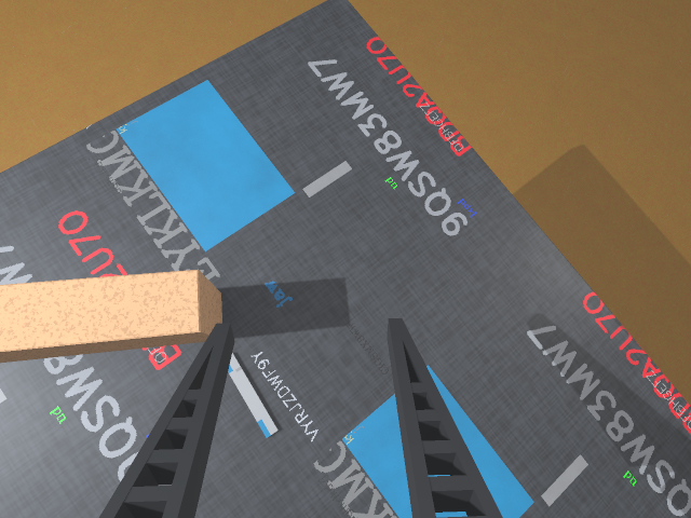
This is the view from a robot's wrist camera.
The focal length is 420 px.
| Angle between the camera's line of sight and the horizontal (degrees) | 74 deg |
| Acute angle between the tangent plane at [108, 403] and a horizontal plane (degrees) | 0 deg |
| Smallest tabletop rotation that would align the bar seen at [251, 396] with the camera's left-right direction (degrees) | 57 deg |
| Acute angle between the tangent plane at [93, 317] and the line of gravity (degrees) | 90 deg |
